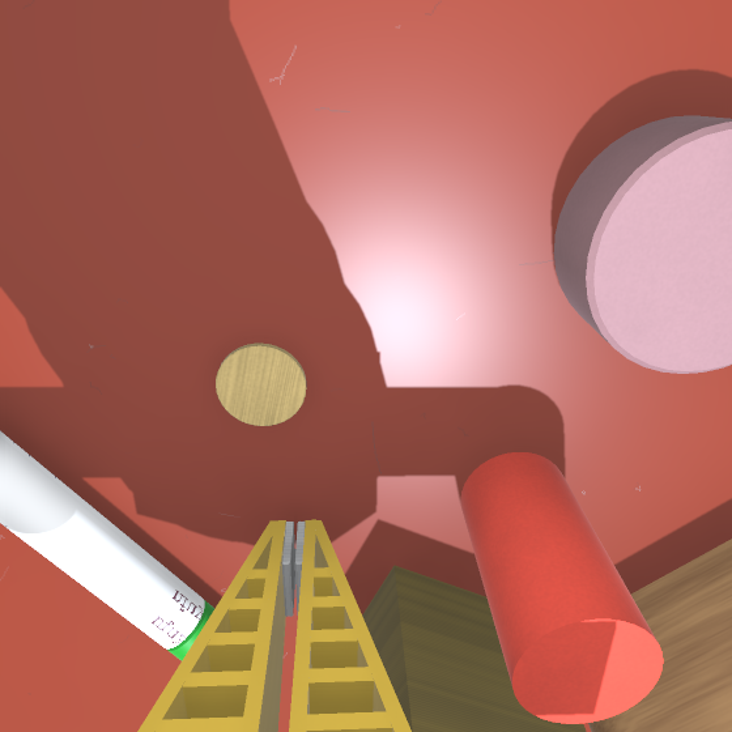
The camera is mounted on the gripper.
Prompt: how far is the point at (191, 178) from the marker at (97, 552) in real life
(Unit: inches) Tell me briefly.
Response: Straight line: 3.5 inches.

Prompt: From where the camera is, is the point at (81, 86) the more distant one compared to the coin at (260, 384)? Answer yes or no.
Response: No.

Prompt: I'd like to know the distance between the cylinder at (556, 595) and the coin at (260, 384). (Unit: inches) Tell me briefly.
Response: Roughly 3.0 inches in a straight line.

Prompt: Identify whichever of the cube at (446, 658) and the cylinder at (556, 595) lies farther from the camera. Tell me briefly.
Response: Farther: the cube

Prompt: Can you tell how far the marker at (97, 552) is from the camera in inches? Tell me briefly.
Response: 5.7 inches from the camera.

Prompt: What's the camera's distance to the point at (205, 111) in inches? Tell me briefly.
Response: Roughly 4.6 inches from the viewpoint.

